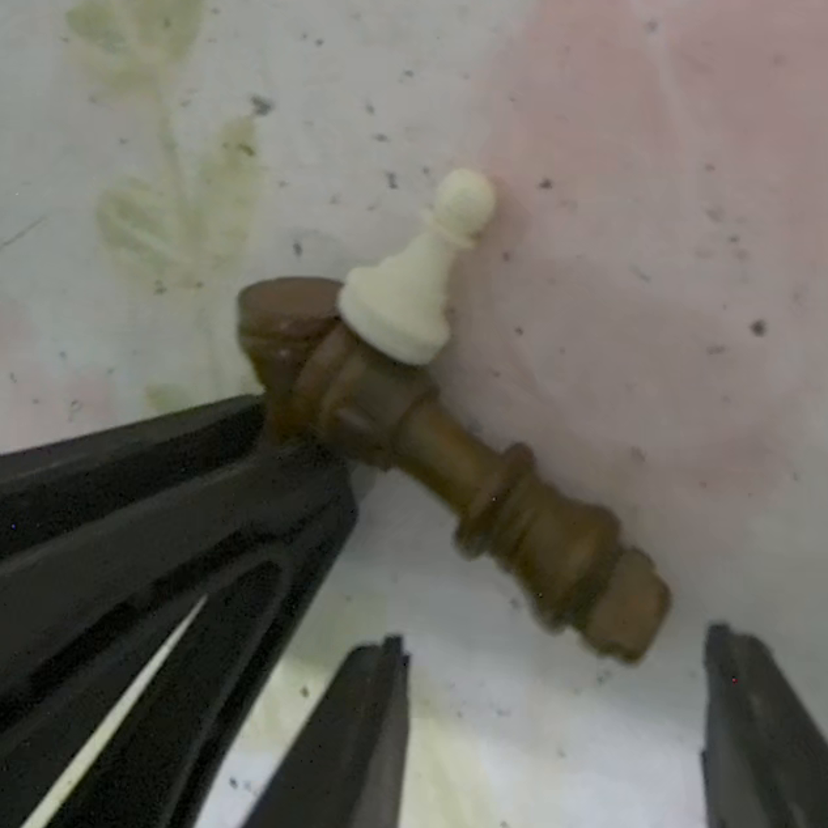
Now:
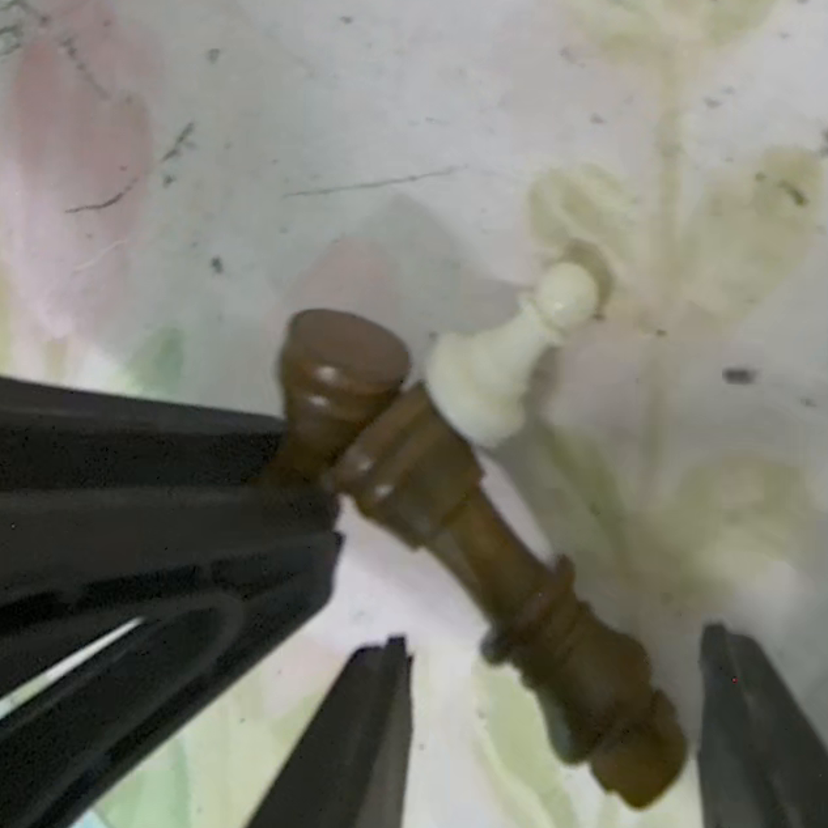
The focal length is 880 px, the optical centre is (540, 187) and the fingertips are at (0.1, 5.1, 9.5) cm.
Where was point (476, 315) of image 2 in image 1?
[87, 324]
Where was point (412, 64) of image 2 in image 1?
out of view
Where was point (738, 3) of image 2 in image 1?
[181, 26]
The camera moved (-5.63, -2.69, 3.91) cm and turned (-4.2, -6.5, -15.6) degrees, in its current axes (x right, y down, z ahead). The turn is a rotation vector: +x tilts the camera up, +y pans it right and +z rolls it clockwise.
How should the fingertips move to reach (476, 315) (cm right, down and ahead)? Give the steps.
Match in image 1: (87, 324)
Lens distortion: small
Corrected for the turn = (87, 324) rotated by (4.2, 6.5, 15.6) degrees = (197, 147)
Parallax in x = 197 − 476 = -279 px
Pixels from centre = 197 − 540 = -343 px
Depth = (focal length × move right − pixels from centre × move ahead) ÷ parallax = (880 × (-5.63) − (-343) × 3.91) ÷ (-279) = (-4954.4 − (-1341.13)) ÷ (-279) = -3613.27 ÷ (-279) = 13.0 cm
Right of the camera ≈ -0.9 cm
Down from the camera ≈ 1.7 cm
Offset = (right, down, depth) − fingertips = (-0.9, 1.7, 13.0) − (0.1, 5.1, 9.5) = (-1.0, -3.4, 3.5) cm
Is that point where the fingertips would close? no
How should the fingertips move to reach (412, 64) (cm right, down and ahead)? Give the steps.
Match in image 1: out of view, so can't triangulate
Estimated depth ≈ 13.5 cm
Right of the camera = (x − centre x) × depth ÷ focal length = (412 − 540) × 13.5 ÷ 880 = -2.0 cm
Down from the camera = (y − centre y) × depth ÷ focal length = (64 − 187) × 13.5 ÷ 880 = -1.9 cm
Offset = (right, down, depth) − fingertips = (-2.0, -1.9, 13.5) − (0.1, 5.1, 9.5) = (-2.1, -7.0, 4.0) cm
Is that point where the fingertips would close? no
